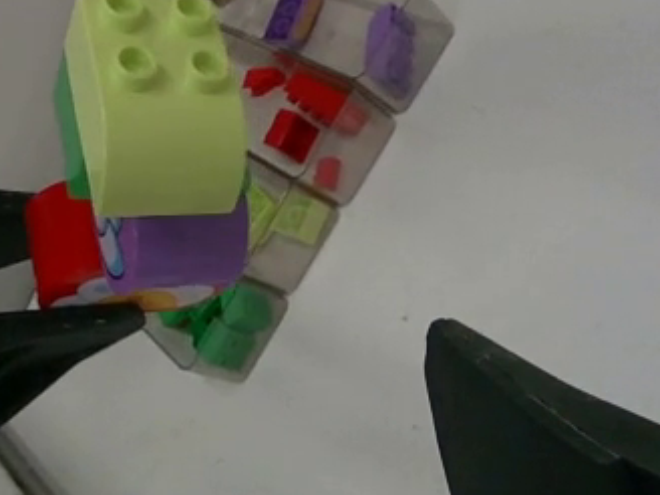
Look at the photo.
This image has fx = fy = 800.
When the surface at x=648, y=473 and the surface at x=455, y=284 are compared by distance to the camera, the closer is the surface at x=648, y=473.
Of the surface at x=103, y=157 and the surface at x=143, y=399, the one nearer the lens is the surface at x=103, y=157.
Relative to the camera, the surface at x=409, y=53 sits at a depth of 57.5 centimetres.
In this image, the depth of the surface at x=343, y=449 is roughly 53.1 centimetres.
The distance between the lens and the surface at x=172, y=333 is 61.1 centimetres.
